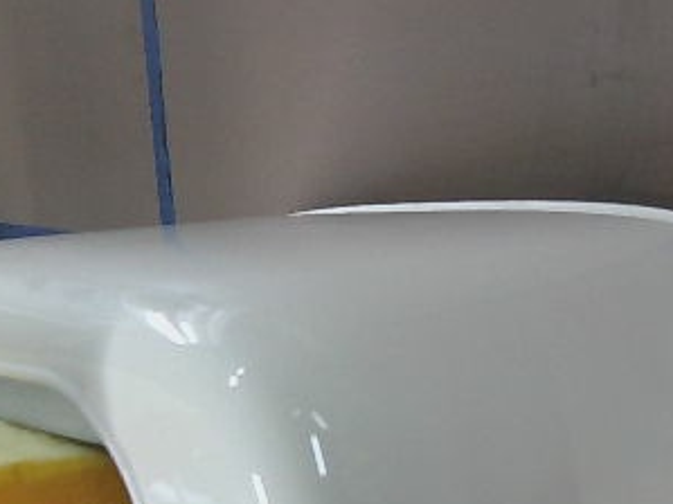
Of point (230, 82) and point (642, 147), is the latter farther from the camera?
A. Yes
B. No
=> B.
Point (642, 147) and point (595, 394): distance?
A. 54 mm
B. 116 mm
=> B.
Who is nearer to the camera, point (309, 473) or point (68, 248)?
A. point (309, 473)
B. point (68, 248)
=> A.
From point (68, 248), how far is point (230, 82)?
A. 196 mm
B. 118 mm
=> A.
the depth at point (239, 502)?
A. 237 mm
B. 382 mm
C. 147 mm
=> C.
